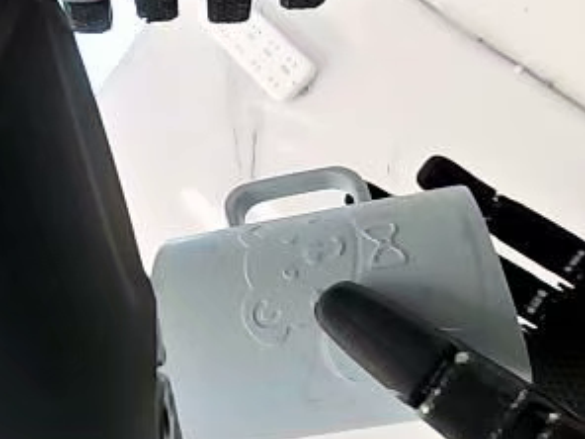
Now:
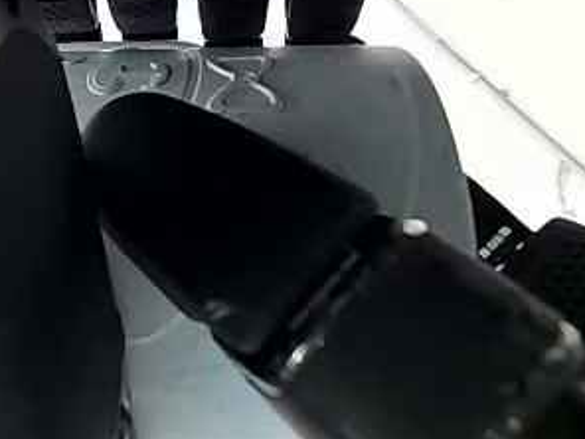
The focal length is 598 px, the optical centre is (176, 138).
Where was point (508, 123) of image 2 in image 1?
[557, 111]
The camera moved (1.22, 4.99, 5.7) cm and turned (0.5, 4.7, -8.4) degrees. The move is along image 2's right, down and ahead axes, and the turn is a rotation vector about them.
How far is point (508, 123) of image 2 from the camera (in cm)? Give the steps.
In image 1: (557, 111)
Lens distortion: small
Without the rotation = (557, 111) rotated by (-0.5, -4.7, 8.4) degrees = (491, 167)
Shift in y = 167 − 123 = 44 px
Pixels from centre = 167 − 138 = 29 px
Depth = (focal length × move down − pixels from centre × move ahead) / shift = (598 × 4.99 − 29 × 5.7) / 44 = (2984.02 − 165.3) / 44 = 2818.72 / 44 = 64.1 cm
